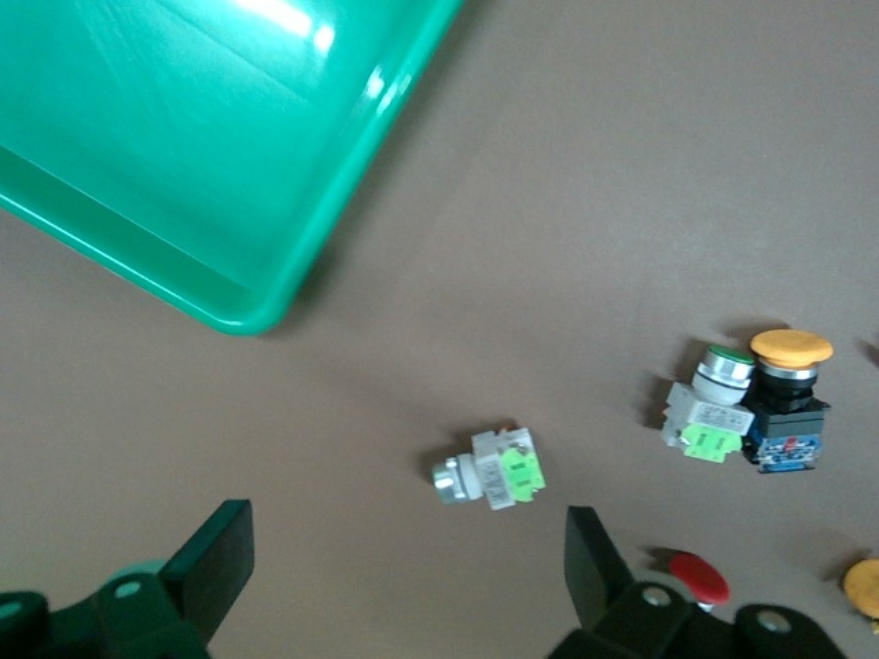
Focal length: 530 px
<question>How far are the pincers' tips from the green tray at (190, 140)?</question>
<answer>~23.4 cm</answer>
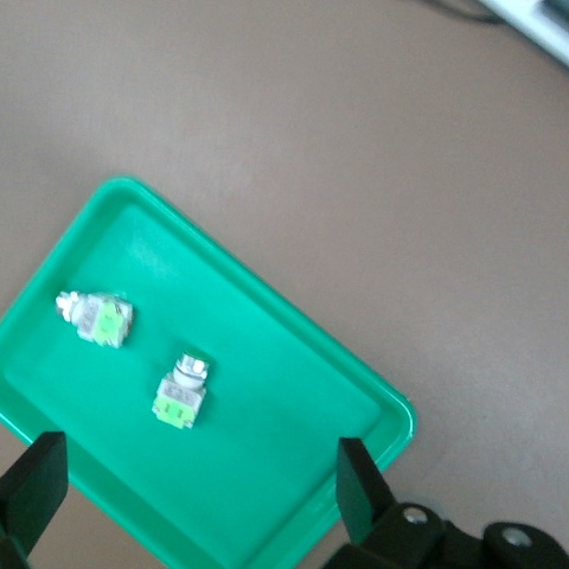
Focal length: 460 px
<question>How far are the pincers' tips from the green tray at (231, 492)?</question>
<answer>~29.0 cm</answer>
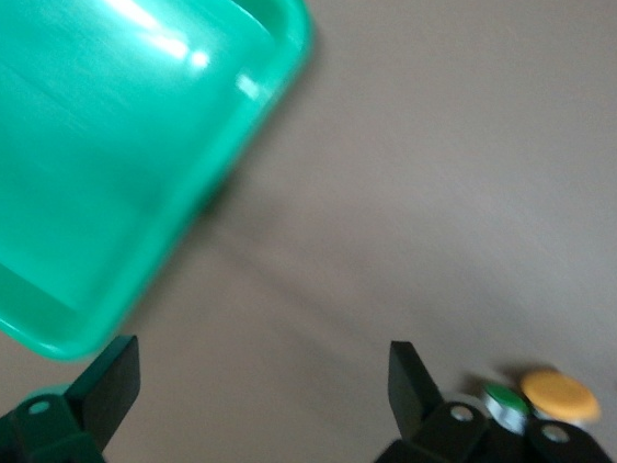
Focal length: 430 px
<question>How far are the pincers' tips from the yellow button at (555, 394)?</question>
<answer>~20.7 cm</answer>
